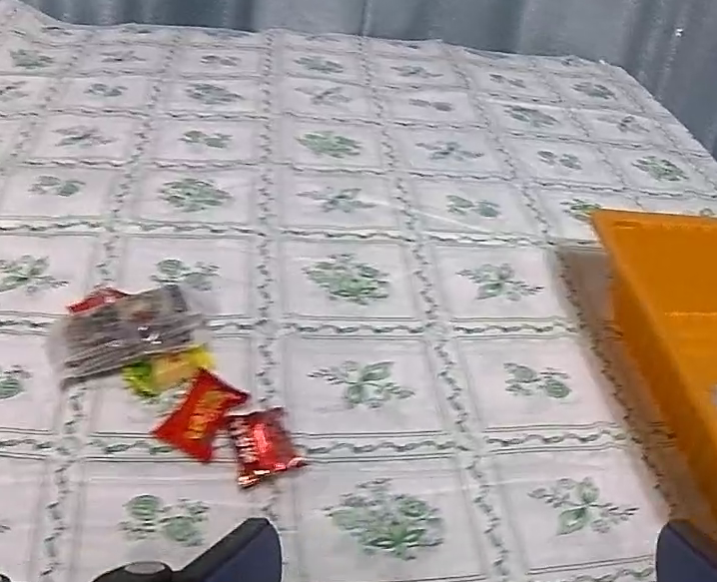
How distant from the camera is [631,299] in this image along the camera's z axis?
0.419 meters

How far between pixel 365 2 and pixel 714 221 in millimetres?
512

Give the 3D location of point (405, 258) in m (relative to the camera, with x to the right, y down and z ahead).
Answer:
(0.031, -0.022, 0.489)

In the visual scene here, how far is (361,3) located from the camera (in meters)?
0.818

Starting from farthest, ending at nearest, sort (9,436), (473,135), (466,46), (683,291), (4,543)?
(466,46) > (473,135) > (683,291) > (9,436) > (4,543)

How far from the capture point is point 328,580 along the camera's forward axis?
0.304 m

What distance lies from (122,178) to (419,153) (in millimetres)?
238

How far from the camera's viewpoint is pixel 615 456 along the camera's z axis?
376 millimetres

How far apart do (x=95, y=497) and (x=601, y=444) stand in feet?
0.860

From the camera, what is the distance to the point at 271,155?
22.54 inches

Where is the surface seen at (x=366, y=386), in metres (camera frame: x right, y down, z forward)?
(0.004, 0.051, 0.399)

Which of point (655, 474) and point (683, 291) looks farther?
point (683, 291)

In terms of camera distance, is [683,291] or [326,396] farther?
[683,291]

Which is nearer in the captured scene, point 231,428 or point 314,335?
point 231,428

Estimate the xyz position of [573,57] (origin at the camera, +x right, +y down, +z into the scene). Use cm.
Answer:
(25.7, -29.3, 86.7)

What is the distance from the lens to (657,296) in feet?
1.550

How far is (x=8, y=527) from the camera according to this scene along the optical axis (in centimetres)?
30.3

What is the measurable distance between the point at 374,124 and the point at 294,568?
42.2cm

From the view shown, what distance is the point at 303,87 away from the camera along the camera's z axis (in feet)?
2.230

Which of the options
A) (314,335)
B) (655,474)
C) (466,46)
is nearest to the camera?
(655,474)

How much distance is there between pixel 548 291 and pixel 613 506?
0.558 ft

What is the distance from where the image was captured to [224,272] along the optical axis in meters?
0.457

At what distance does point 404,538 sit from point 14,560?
0.586 ft
